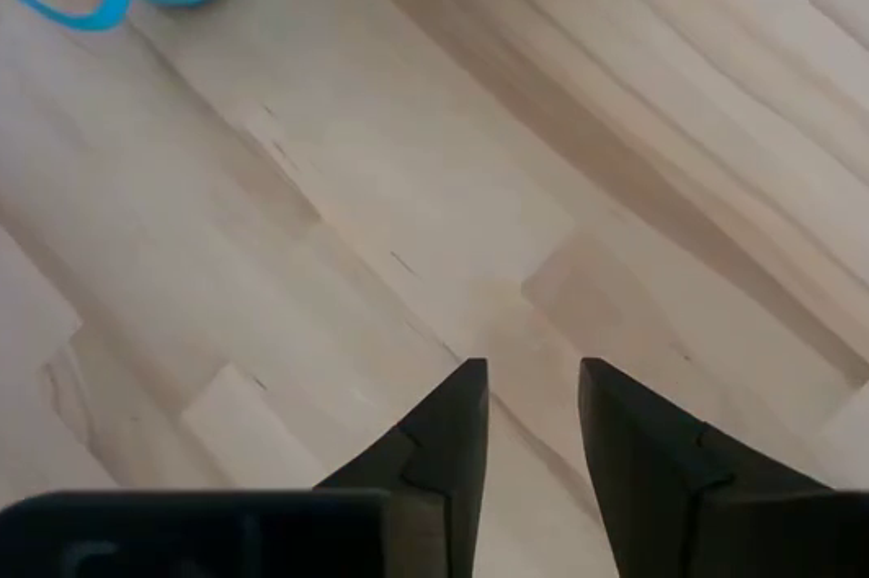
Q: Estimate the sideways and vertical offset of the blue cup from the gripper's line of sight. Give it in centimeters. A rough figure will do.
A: Left by 24 centimetres; up by 9 centimetres.
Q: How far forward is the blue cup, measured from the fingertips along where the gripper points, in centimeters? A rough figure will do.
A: 25 centimetres.
